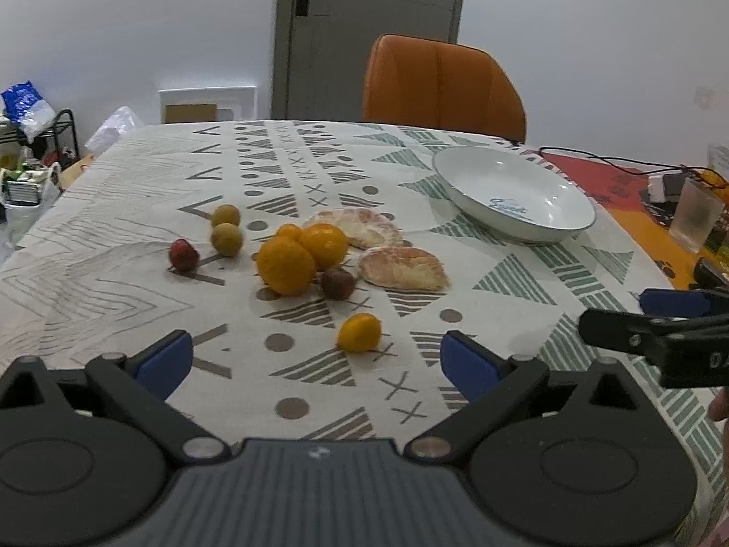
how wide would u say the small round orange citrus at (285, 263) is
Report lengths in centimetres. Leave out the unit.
4.3
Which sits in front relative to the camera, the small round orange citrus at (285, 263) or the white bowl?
small round orange citrus
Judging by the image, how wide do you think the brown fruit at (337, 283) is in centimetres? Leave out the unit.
2.5
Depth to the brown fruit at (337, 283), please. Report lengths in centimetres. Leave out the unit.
26.9
